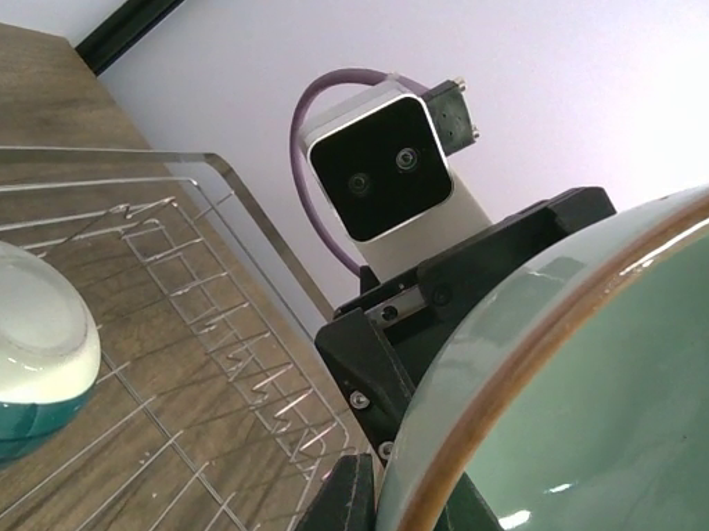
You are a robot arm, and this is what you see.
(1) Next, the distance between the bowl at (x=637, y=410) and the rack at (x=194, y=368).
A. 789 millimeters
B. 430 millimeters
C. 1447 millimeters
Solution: B.
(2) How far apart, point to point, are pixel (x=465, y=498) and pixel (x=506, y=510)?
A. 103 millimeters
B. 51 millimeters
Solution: B.
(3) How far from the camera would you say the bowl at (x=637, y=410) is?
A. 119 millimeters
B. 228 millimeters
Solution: A.
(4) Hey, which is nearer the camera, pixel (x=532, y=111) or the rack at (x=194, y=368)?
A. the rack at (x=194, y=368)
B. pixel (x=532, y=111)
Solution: A.
